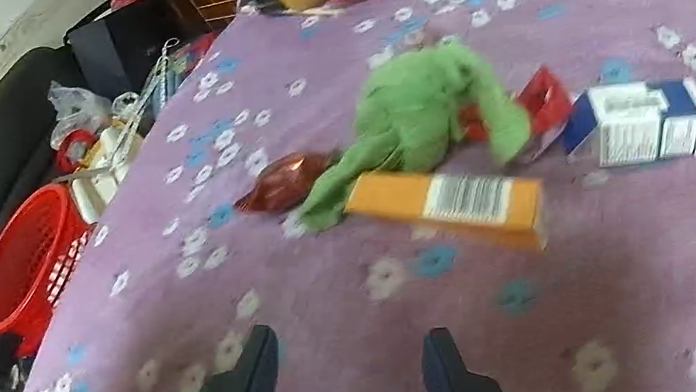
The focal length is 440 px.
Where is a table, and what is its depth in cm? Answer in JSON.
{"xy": [675, 274], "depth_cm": 18.2}
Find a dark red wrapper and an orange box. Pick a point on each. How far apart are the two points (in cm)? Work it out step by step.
Dark red wrapper: pixel (285, 182), depth ≈ 29.8 cm
Orange box: pixel (448, 203), depth ≈ 21.3 cm
Offset in the image plane ≈ 9.5 cm
Depth offset = 29.8 - 21.3 = 8.5 cm
Distance = √(offset in the image plane² + depth offset²) = √(9.5² + 8.5²) = 12.7 cm
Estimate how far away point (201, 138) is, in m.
0.432
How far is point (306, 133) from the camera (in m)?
0.362
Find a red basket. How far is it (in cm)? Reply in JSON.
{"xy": [30, 253], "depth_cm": 50.9}
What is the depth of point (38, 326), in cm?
40.0
